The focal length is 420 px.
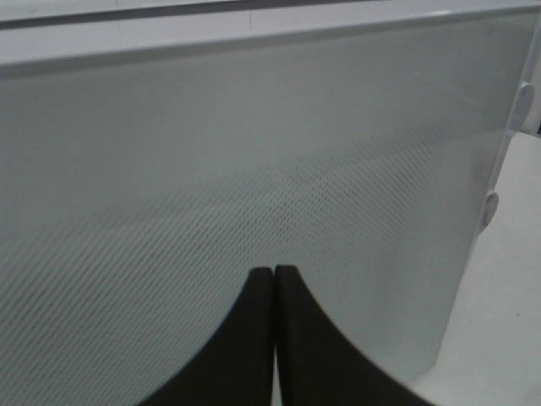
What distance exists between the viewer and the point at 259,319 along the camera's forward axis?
8.9 cm

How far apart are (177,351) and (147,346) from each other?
1.4cm

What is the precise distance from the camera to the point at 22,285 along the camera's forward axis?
126 mm

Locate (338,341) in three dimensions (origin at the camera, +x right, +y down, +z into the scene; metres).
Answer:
(0.013, 0.030, 0.080)

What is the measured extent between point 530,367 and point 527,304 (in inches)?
2.88

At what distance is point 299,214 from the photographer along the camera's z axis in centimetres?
16.9

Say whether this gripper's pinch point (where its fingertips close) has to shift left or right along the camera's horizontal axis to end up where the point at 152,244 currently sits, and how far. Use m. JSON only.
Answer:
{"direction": "left", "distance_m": 0.039}

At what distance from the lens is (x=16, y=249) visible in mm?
121

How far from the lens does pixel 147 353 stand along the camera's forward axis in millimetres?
161

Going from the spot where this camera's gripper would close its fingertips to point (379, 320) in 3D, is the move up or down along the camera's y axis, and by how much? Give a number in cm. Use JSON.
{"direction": "down", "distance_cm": 4.4}

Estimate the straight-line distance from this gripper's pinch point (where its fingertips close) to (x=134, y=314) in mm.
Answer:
58

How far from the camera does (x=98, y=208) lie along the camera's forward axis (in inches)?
5.02

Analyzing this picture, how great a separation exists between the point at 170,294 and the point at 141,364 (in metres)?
0.03

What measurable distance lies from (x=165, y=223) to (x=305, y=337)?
0.07 meters

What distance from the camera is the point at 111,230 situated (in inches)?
5.21

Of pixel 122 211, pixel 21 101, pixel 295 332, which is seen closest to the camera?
pixel 295 332

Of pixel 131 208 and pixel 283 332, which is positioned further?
pixel 131 208

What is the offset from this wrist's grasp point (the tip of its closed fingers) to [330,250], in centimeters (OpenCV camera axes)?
(2.8, -0.2, 6.7)

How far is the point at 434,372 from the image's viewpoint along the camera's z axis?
0.32 metres

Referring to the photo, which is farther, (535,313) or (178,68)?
(535,313)

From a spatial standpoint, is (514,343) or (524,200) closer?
(514,343)

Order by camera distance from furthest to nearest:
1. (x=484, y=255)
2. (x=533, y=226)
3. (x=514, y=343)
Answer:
(x=533, y=226), (x=484, y=255), (x=514, y=343)

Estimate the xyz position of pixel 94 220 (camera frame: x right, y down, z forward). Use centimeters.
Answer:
(-5.3, 1.1, 12.8)

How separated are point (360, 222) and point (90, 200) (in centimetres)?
11.6

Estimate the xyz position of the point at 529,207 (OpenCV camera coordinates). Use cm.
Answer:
(31.9, 2.8, 51.6)

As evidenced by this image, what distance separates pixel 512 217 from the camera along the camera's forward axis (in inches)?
19.56

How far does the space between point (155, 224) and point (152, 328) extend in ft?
0.15
